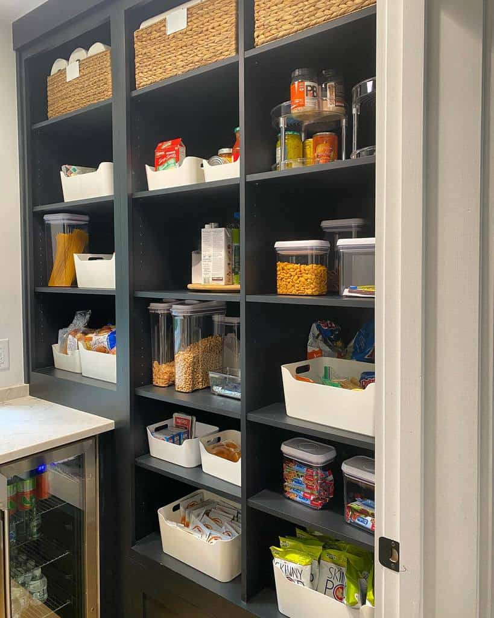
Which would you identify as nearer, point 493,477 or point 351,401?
point 493,477

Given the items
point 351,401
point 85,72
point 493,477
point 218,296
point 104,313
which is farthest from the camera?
point 104,313

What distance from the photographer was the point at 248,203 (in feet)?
4.84

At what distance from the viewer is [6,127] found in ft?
7.07

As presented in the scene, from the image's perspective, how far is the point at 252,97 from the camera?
1.48 m

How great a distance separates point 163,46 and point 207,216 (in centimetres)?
65

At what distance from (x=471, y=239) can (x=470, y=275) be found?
64 mm

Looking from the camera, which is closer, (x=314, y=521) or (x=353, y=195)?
(x=314, y=521)

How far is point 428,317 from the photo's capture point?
3.06 ft

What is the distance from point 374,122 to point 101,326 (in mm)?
1631

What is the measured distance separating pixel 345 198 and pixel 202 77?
2.01 ft

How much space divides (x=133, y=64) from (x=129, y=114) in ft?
0.59

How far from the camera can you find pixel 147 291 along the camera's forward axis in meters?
1.83

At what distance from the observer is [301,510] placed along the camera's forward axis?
1458 millimetres

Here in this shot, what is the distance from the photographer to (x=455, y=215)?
0.90 metres

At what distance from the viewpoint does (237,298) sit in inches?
60.2

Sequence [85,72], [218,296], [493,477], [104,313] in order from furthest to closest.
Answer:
[104,313], [85,72], [218,296], [493,477]

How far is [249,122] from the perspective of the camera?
147 cm

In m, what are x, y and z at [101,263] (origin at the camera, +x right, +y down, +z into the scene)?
(-0.57, -0.18, 1.96)

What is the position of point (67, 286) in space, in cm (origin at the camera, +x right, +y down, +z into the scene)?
(-79, -10, 219)

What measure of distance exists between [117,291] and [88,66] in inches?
35.2

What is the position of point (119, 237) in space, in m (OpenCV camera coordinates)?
(-0.46, -0.26, 1.81)

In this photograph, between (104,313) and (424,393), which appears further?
(104,313)
